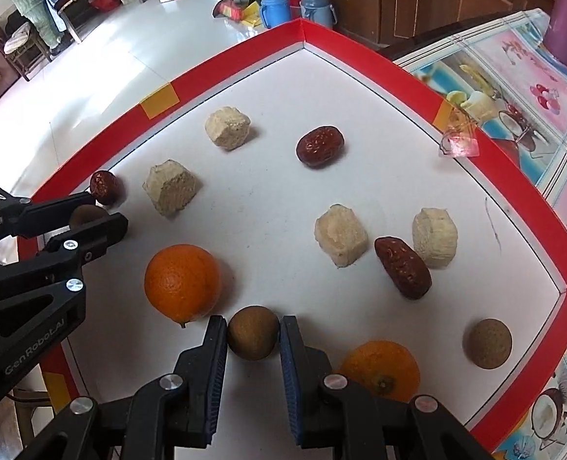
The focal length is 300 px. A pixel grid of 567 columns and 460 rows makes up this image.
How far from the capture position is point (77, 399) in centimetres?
5.8

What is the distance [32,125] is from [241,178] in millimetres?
2565

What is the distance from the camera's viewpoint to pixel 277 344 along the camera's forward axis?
4.84 inches

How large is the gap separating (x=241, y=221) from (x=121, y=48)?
2.55 meters

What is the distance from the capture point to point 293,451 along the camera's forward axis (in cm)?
10.4

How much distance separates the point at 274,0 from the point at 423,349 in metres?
1.59

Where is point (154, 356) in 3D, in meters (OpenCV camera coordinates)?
(-0.062, 0.062, 0.127)

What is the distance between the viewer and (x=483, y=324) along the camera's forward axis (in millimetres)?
108

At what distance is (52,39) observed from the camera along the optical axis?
2.10m

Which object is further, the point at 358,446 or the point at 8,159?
the point at 8,159

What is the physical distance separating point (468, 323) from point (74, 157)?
250 millimetres

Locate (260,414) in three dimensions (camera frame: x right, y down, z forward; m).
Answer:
(-0.008, 0.079, 0.112)

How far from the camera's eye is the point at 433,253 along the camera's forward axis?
0.395 feet

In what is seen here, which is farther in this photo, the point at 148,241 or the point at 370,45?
the point at 370,45

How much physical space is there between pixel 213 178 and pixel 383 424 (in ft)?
0.47

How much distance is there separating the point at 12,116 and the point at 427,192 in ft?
10.94

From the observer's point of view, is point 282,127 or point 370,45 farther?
point 370,45

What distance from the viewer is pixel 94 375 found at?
0.12m

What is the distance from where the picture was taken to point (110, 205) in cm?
17.0

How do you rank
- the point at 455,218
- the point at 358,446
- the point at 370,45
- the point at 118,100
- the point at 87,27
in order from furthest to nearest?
1. the point at 87,27
2. the point at 118,100
3. the point at 370,45
4. the point at 455,218
5. the point at 358,446

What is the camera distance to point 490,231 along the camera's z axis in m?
0.14

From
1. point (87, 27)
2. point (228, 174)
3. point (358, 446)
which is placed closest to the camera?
point (358, 446)

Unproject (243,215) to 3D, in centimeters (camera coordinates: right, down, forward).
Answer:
(-2.1, -0.8, 15.3)
